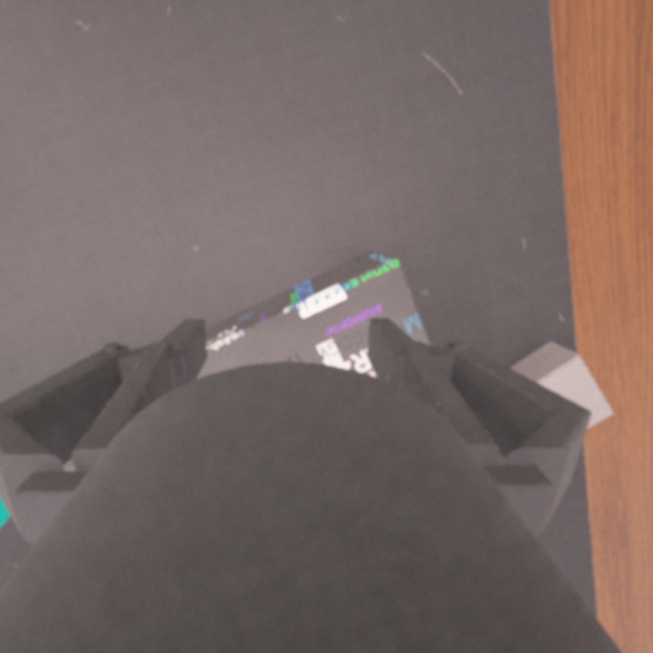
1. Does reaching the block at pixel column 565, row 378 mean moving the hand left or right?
I'd say right.
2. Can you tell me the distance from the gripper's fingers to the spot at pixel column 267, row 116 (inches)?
It measures 5.3 in.
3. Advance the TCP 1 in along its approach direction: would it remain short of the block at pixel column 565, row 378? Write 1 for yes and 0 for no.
1
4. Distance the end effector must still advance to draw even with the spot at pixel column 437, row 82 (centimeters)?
8.5 cm more.
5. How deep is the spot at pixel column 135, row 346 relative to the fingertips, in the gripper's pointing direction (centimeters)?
Roughly 8.0 cm ahead of the tips.
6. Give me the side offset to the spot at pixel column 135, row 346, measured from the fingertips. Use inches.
Probably 4.1 in to the left.
